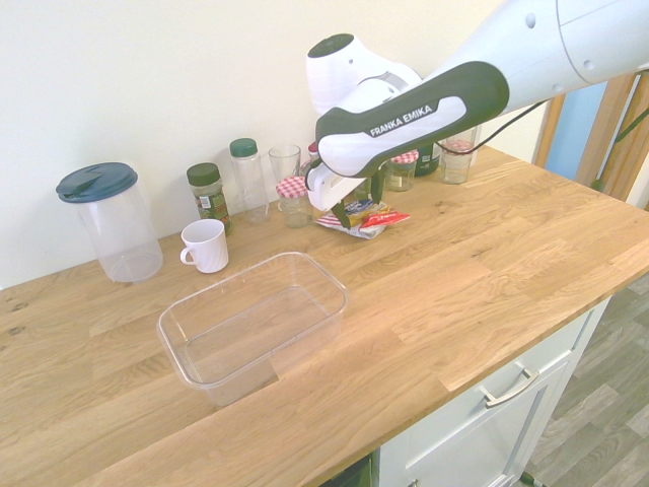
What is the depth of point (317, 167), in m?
0.647
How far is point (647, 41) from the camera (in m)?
0.286
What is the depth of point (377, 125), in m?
0.439
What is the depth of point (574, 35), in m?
0.306
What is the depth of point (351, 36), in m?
0.541
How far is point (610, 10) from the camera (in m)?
0.284
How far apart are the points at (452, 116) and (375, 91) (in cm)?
14.6
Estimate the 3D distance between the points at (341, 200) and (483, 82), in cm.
38.9
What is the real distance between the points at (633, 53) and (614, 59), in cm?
1.2
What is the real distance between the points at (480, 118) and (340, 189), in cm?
33.7
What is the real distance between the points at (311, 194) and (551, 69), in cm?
40.5
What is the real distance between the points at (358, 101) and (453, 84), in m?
0.152
